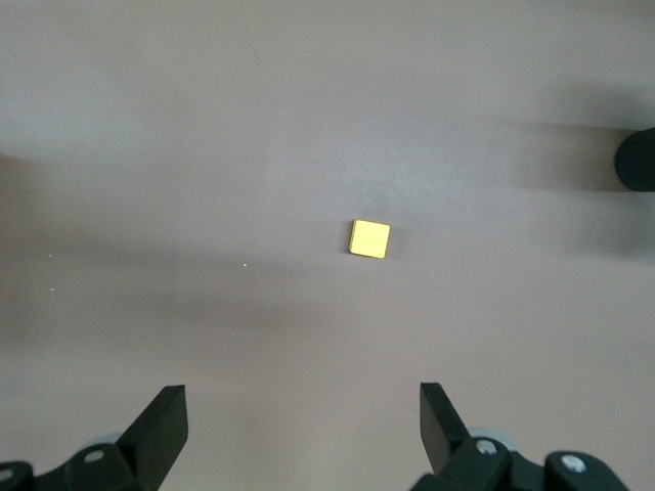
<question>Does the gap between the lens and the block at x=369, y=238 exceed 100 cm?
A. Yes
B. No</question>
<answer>B. No</answer>
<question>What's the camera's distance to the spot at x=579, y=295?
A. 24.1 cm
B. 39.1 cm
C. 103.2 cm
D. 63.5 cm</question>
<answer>D. 63.5 cm</answer>
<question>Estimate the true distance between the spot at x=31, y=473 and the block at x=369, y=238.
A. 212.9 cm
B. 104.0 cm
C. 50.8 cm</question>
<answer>C. 50.8 cm</answer>
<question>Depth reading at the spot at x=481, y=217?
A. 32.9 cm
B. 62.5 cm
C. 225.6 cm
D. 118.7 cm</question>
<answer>B. 62.5 cm</answer>
